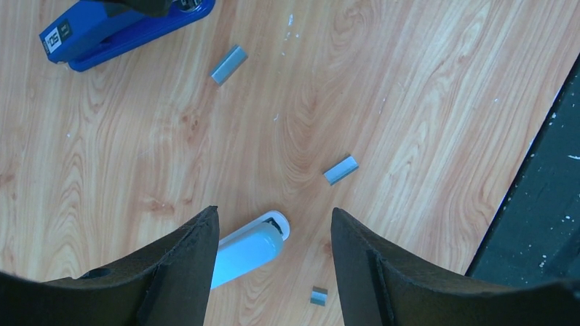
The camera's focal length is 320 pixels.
L/R offset to the blue stapler at pixel column 105, row 27 from the tips? No need to be exact. -> Left 132 mm.
How far should the end effector advance along its axis to be level with the blue stapler at pixel column 105, row 27? No need to be exact. -> 160 mm.
